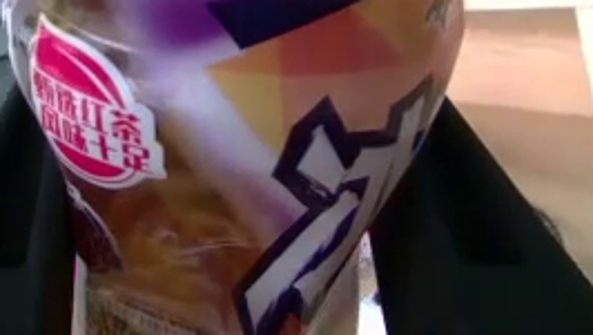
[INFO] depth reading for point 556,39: 83.0 cm.
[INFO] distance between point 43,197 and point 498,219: 5.3 cm.
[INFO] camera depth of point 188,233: 8.1 cm.
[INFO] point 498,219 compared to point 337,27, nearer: Point 337,27.
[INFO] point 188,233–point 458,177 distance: 3.6 cm.
